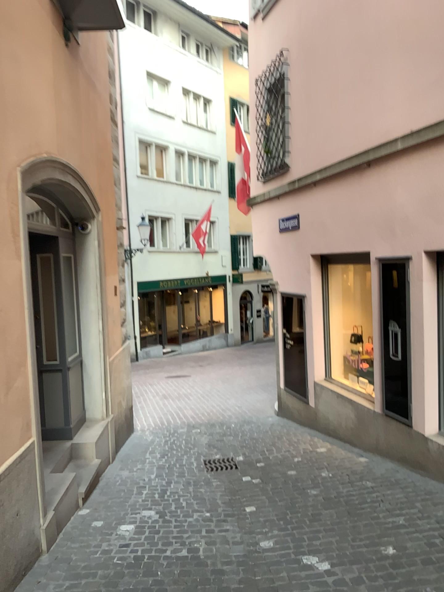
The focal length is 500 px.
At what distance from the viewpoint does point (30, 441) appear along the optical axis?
3219 mm

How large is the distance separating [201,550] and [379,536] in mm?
1247

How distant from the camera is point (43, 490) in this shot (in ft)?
11.9

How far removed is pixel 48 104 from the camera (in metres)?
4.02

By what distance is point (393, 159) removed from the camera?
188 inches

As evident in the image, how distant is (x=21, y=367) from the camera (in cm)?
317

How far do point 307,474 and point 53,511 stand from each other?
2.42 m

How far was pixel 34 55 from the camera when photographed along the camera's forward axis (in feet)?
12.2

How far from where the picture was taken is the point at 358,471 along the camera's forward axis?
15.9 feet

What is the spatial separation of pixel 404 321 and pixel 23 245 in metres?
3.49

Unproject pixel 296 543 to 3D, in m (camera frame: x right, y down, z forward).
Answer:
(0.51, 1.75, 3.47)

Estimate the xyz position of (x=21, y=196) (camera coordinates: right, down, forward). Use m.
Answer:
(-1.31, -0.63, 3.20)

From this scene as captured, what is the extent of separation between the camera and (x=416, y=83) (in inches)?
177

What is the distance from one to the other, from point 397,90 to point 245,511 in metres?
4.04

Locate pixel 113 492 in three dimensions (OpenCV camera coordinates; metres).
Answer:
(-1.00, 1.81, 4.53)

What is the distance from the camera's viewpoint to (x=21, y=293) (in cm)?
321

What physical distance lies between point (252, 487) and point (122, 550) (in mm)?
1514
